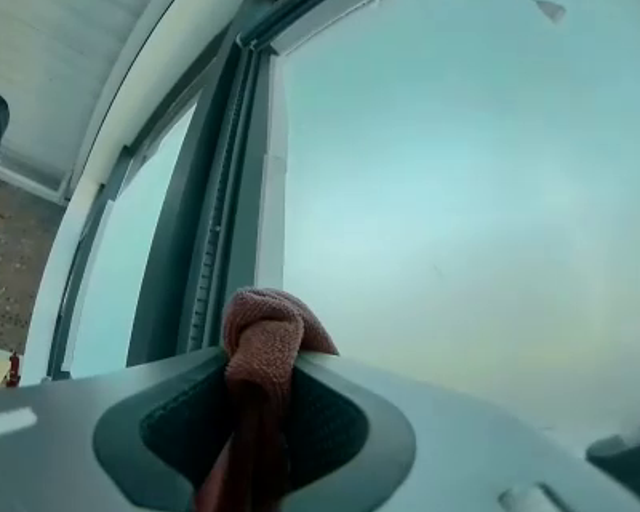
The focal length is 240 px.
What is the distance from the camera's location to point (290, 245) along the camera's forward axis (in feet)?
0.931

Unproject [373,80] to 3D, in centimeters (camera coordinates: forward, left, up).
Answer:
(27.9, -8.1, 22.7)

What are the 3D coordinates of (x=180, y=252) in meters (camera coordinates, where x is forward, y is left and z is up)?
(0.253, 0.163, 0.003)

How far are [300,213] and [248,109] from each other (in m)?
0.215

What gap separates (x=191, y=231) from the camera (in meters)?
0.268

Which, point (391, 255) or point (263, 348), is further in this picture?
point (391, 255)

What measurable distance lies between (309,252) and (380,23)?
0.390 m

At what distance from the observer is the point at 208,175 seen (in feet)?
0.976

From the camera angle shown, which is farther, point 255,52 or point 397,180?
point 255,52

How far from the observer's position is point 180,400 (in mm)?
58

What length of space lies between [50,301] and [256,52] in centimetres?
267.0

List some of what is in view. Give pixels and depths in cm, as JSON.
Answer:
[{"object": "cloth", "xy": [258, 344], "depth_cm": 8.9}]

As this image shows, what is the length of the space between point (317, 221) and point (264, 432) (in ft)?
0.715

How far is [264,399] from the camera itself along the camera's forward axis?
8.1cm

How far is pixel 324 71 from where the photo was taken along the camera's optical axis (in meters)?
0.341

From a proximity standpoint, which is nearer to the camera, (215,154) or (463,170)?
(463,170)

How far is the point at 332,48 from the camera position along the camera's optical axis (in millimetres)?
348

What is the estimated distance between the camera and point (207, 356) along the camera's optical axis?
0.088 m
